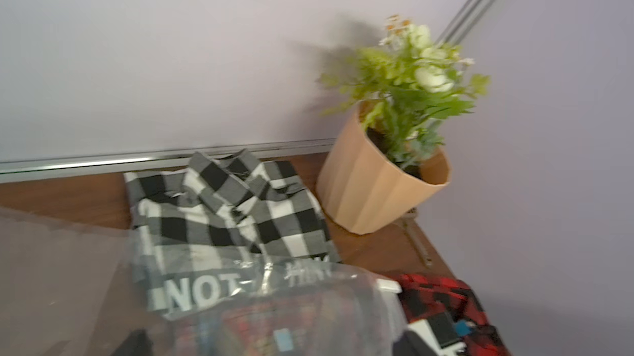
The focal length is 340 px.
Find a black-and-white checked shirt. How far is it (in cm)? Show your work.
Location: (224, 211)
Edges: (131, 222), (317, 202)
Apparent size = sqrt((317 - 131)^2 + (222 - 202)^2) = 187 px
Physical size ≈ 29.4 cm
Distance from the camera = focal length * physical size / apparent size = 340 * 29.4 / 187 = 53.5 cm
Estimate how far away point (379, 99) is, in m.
0.554
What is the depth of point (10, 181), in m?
0.452
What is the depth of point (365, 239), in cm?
65.4
